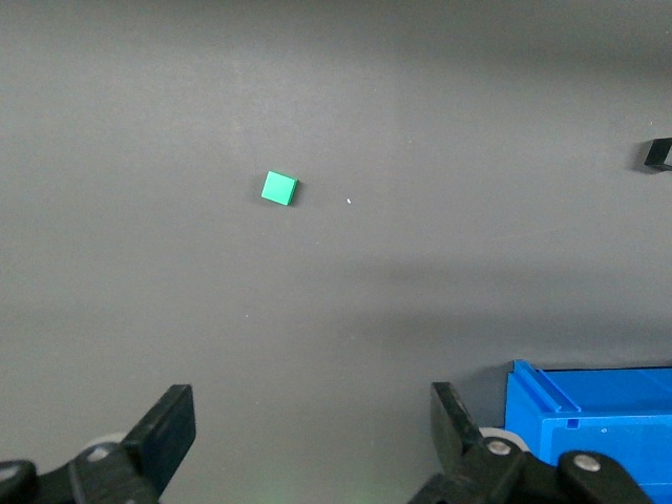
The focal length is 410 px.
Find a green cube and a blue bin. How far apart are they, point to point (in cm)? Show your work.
Green cube: at (278, 188), depth ≈ 53.6 cm
Blue bin: at (610, 412), depth ≈ 48.9 cm
Difference across the image ≈ 49.4 cm
Depth difference = 53.6 - 48.9 = 4.7 cm
Straight-line distance = sqrt(difference across the image^2 + depth difference^2) = sqrt(49.4^2 + 4.7^2) = 49.6 cm
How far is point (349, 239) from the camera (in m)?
0.578
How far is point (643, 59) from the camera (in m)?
0.522
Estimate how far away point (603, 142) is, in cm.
54.5
